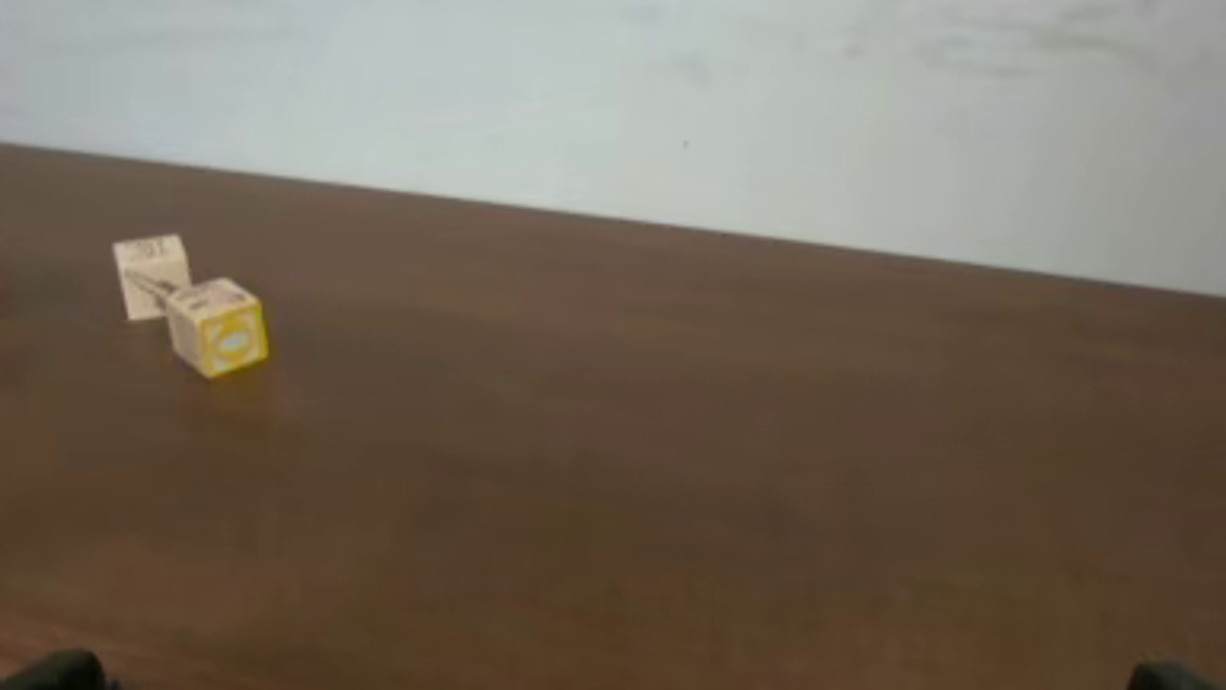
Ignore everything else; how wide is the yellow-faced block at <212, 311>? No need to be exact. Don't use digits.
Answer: thirty-eight millimetres
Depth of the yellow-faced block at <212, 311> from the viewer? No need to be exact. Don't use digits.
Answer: four hundred forty-eight millimetres
